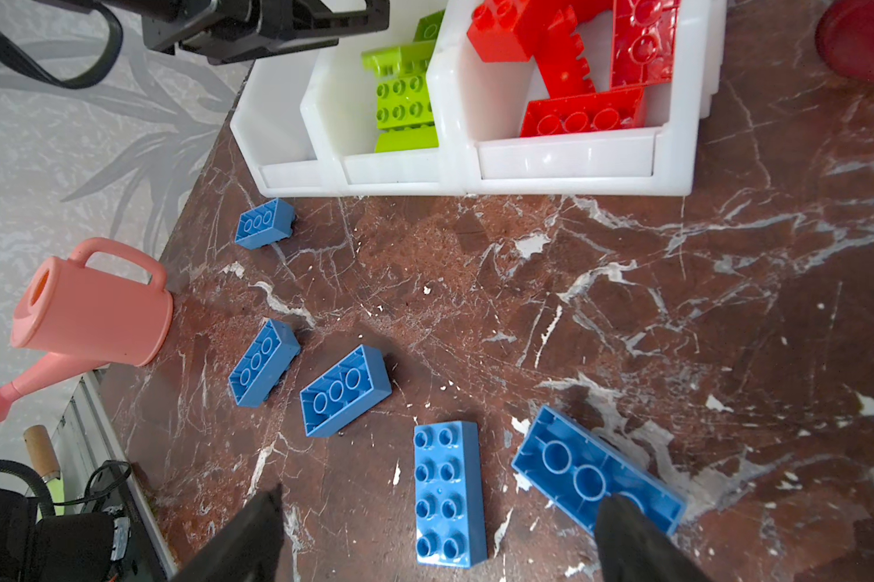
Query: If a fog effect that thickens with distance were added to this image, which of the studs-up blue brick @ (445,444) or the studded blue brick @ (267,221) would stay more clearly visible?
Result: The studs-up blue brick
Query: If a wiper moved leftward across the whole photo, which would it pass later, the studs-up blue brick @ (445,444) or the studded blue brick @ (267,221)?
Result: The studded blue brick
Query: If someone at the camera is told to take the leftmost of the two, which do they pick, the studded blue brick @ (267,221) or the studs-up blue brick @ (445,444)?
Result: The studded blue brick
